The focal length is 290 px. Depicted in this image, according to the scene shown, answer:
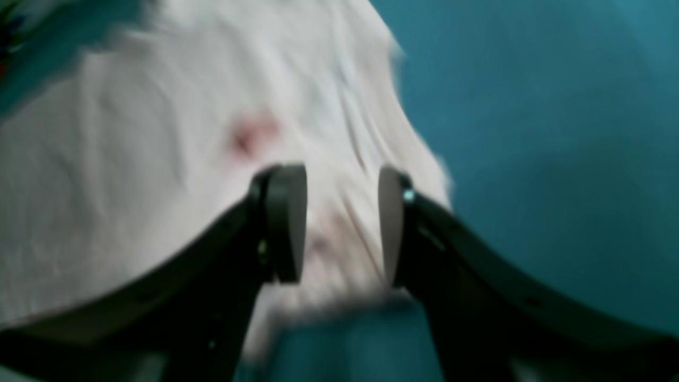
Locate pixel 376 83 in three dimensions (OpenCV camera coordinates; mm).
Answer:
(29, -84, 226)

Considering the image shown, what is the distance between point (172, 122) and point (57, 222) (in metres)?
0.171

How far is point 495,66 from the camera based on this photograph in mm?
204

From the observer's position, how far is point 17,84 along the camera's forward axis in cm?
39.6

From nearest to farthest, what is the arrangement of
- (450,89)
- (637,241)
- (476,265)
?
(476,265)
(637,241)
(450,89)

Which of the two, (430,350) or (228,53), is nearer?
(430,350)

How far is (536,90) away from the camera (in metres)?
0.190

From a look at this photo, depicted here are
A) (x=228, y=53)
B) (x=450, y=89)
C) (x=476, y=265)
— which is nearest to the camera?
(x=476, y=265)

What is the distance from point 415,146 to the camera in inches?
7.92

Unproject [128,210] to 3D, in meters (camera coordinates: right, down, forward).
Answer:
(-0.200, 0.018, 0.274)

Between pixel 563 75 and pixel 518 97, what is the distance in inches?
1.23

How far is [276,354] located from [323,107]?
0.179 meters

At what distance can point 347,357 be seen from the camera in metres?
0.175

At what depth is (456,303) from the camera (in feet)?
0.233

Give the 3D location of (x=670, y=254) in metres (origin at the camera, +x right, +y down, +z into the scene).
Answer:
(0.170, 0.032, 0.146)

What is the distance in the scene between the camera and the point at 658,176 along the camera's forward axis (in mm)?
157

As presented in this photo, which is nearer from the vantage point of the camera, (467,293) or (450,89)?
(467,293)

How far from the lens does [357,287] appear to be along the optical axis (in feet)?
0.599

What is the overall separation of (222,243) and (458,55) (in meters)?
0.215

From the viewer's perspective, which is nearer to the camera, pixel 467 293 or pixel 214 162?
pixel 467 293

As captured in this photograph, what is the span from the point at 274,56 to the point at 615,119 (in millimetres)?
257

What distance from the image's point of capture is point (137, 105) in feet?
1.012

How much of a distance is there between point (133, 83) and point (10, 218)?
0.722 ft
